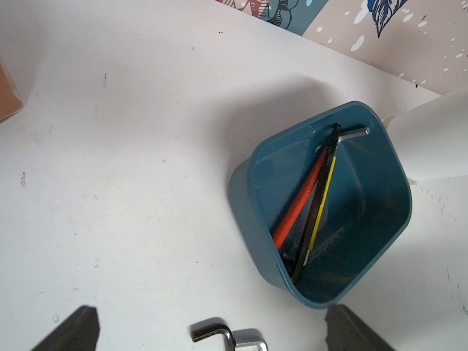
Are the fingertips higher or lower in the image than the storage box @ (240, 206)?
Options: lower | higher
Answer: lower
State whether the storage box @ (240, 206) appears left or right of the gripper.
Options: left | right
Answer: right
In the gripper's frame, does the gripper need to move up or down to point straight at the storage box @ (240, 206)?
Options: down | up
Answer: down
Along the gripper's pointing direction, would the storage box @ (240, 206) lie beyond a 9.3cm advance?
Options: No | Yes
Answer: Yes
